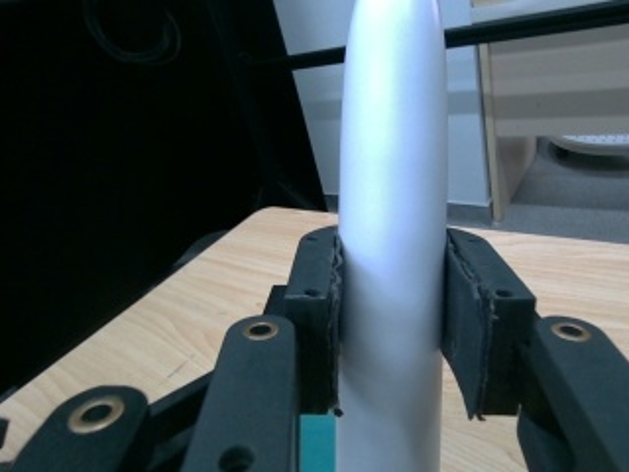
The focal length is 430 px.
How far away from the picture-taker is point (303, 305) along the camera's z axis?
0.073 m

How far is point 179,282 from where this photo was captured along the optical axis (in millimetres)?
538

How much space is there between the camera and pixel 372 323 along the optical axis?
0.295ft

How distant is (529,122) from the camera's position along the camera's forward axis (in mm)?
1233

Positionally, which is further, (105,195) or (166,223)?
(166,223)

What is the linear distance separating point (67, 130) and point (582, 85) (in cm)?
128.5

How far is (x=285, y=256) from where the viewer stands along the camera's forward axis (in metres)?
0.518

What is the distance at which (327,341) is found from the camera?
75 mm

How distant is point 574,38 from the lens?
106.6 centimetres

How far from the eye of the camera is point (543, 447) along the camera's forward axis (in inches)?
2.45

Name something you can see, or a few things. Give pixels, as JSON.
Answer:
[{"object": "teal mug", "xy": [317, 445]}]

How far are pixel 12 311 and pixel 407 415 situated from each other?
3.392ft

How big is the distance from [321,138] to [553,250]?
1230mm

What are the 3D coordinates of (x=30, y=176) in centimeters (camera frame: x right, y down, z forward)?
(-56.6, -12.0, 90.7)

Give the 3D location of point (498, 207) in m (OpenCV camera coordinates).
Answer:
(0.625, -0.097, 1.398)

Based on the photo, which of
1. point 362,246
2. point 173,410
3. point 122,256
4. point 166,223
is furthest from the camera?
point 166,223

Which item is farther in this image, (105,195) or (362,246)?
(105,195)

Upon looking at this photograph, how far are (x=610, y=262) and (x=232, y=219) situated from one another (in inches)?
43.98
